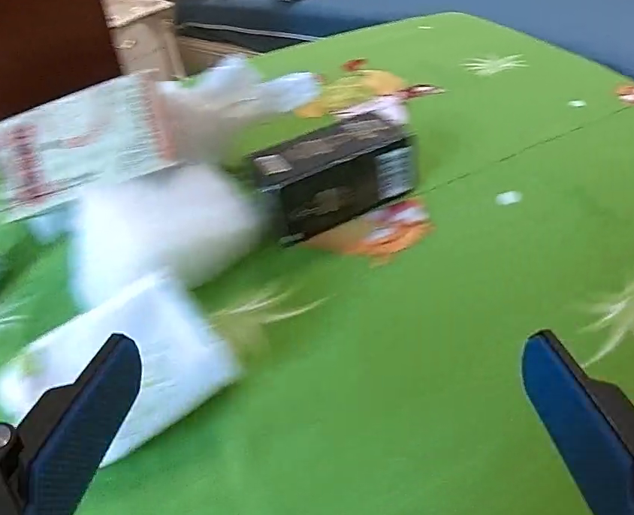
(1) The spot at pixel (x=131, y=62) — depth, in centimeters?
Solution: 142.8 cm
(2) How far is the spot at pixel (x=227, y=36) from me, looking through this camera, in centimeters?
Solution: 147.5 cm
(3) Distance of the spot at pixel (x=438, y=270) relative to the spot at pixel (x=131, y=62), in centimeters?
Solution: 156.0 cm
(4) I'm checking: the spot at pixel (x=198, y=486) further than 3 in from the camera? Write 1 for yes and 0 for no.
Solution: 1
